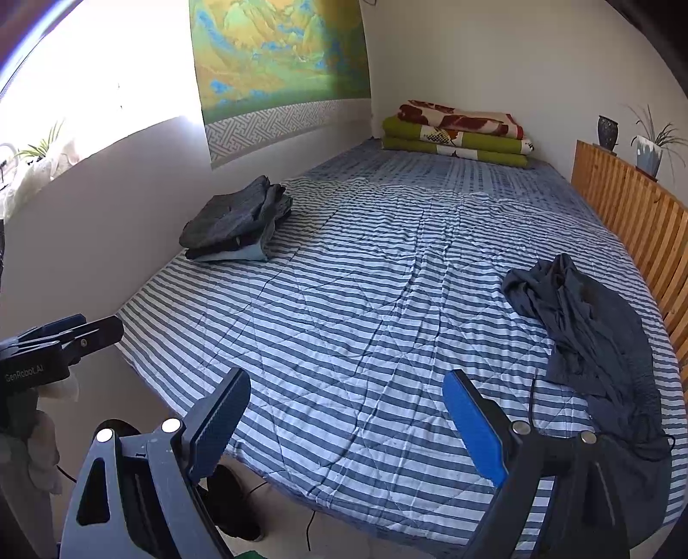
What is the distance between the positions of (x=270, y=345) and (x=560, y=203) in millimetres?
1140

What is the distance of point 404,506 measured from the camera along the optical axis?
0.212m

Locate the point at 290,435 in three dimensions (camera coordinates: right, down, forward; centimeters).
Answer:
(-7.0, 17.6, 30.0)

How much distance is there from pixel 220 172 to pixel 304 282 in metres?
0.580

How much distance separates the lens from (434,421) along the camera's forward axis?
0.289 m

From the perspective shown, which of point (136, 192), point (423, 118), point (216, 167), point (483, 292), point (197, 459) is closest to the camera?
point (197, 459)

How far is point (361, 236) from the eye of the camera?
2.077 ft

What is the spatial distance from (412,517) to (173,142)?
0.977 meters

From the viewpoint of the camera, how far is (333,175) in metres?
1.110

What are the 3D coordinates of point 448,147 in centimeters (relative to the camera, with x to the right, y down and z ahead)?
(59.0, -85.2, 125.6)

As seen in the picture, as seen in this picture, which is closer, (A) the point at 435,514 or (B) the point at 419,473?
(A) the point at 435,514

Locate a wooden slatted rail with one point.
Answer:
(637, 219)

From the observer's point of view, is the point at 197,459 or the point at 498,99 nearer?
the point at 197,459

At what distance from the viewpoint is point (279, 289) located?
1.704 ft

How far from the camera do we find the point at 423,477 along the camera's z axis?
0.779 ft

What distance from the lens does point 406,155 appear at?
1.322 meters

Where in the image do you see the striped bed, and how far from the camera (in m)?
[366,301], 0.467 m

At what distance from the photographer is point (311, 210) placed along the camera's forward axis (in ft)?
2.630

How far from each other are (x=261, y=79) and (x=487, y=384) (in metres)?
1.174
